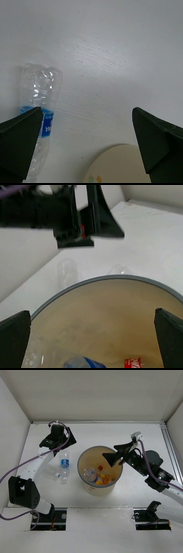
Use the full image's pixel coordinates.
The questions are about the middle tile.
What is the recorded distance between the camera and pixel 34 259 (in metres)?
0.795

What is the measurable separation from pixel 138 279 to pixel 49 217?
17.2cm

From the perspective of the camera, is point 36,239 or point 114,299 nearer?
point 114,299

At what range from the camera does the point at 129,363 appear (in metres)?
0.381

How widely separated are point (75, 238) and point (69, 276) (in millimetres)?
353

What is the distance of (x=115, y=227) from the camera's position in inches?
14.74

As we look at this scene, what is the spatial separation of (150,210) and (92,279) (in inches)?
23.31

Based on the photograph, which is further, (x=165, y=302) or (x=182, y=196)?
(x=182, y=196)

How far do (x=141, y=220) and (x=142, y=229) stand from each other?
0.170ft

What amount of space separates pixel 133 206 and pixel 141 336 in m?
0.631

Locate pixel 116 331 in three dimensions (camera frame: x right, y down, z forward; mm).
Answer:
(43, 93, 354)

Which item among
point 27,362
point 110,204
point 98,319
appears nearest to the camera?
point 27,362

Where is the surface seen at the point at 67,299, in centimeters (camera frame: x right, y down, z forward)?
(-3.4, 3.3, 30.6)

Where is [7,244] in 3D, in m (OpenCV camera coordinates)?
(-0.276, -0.107, 0.719)

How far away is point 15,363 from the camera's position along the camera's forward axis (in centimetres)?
12.2

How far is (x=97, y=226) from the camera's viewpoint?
337mm

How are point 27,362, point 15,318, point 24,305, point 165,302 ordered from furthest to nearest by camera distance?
1. point 24,305
2. point 27,362
3. point 165,302
4. point 15,318

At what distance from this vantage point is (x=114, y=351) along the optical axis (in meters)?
0.386

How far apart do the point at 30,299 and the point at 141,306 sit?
0.497m

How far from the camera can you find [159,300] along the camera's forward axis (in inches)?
10.01

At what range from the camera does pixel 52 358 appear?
1.035ft

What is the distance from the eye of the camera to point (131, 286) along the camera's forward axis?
27.4cm
